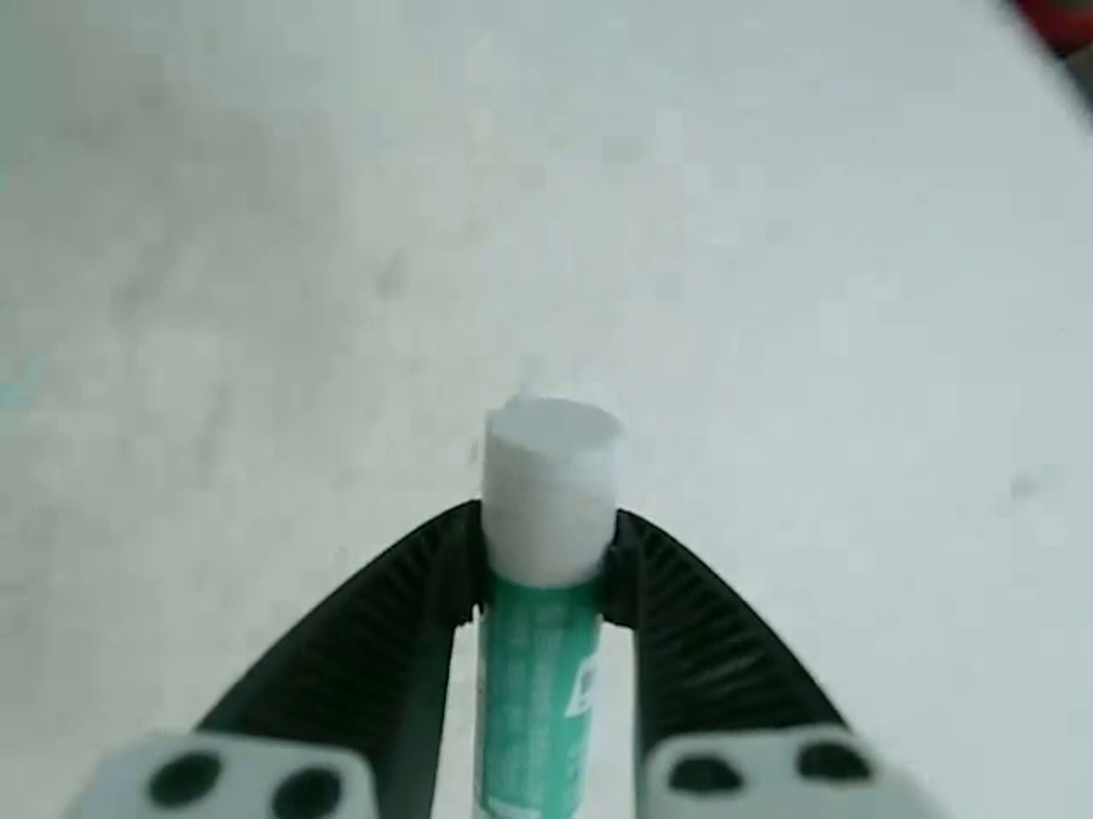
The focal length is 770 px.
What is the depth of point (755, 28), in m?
0.268
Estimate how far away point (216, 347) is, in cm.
22.7
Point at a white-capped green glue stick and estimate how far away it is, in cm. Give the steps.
Position in the image: (549, 482)
Edges: (486, 606), (598, 614)
Apparent size = sqrt((598 - 486)^2 + (614 - 606)^2) = 112 px
Real size: about 1.8 cm
Depth = focal length * real size / apparent size = 770 * 1.8 / 112 = 12.4 cm
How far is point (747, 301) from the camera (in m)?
0.282
